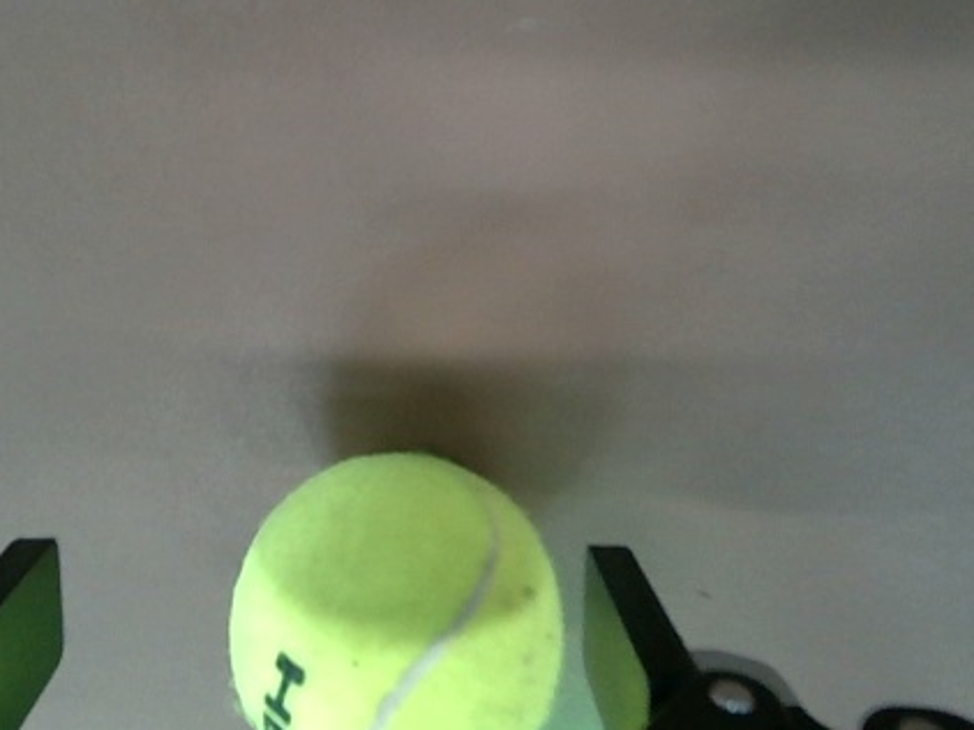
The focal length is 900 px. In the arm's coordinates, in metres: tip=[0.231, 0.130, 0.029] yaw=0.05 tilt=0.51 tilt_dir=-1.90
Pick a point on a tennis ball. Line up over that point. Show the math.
Tennis ball: at (395, 615)
Where the gripper would land: (330, 564)
Gap right in the picture ≈ 0.014 m
Gap up in the picture ≈ 0.007 m (measured in the arm's xy plane; from this camera angle, the point appears below the landing spot)
Picture right, in the arm's axes = (cos(yaw), sin(yaw)) = (cos(0.05), sin(0.05)) = (0.999, 0.050)
Picture up, in the arm's axes = (-sin(yaw), cos(yaw)) = (-0.050, 0.999)
Move = gap right · picture right + gap up · picture up = 0.014 · (0.999, 0.050) + 0.007 · (-0.050, 0.999) = (0.014, 0.008) m
Target = tip + move = (0.231, 0.130) + (0.014, 0.008) = (0.245, 0.138) m
Length of the move = √(0.014² + 0.008²) = 0.016 m
Already lined up (within 0.02 m)? 0.016 < 0.02, so yes
